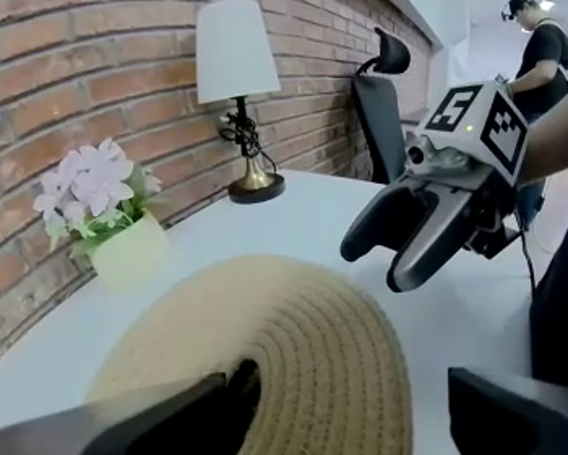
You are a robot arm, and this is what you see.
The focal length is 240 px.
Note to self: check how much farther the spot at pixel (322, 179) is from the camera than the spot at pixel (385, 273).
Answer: 31.0 centimeters.
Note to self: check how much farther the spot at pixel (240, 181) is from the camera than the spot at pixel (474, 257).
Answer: 28.0 centimeters.
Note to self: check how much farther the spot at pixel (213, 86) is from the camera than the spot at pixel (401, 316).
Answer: 18.5 centimeters.
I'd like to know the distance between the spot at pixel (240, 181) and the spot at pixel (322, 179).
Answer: 19.4 centimeters.
